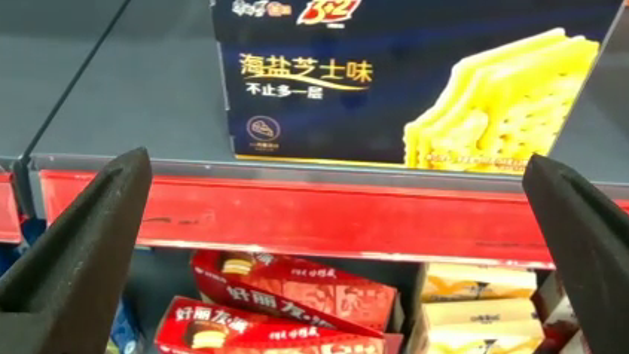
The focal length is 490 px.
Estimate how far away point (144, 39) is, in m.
0.330
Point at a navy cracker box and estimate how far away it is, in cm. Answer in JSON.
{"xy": [414, 45], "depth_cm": 19.5}
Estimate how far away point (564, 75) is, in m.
0.198
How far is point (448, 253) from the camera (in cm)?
25.4
